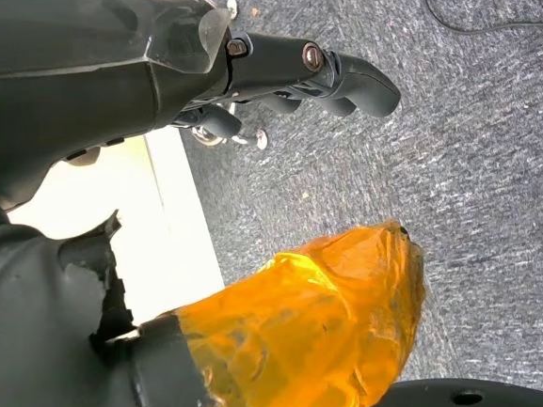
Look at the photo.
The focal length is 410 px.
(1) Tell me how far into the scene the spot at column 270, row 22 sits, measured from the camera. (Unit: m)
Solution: 0.977 metres
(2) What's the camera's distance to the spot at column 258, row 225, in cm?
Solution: 113.7 centimetres
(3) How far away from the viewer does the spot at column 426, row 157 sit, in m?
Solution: 0.674 metres
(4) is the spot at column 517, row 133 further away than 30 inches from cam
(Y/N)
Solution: N
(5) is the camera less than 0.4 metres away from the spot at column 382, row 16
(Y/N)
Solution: N
